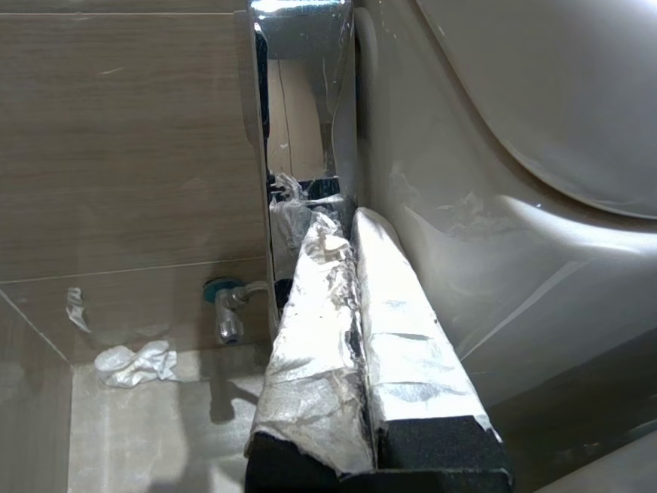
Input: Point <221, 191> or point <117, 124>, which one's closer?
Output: Point <117, 124>
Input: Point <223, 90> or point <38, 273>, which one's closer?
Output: Point <223, 90>
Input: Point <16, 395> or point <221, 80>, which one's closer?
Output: Point <221, 80>
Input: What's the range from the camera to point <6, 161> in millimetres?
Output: 395 mm
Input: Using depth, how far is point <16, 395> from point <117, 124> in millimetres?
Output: 353 mm
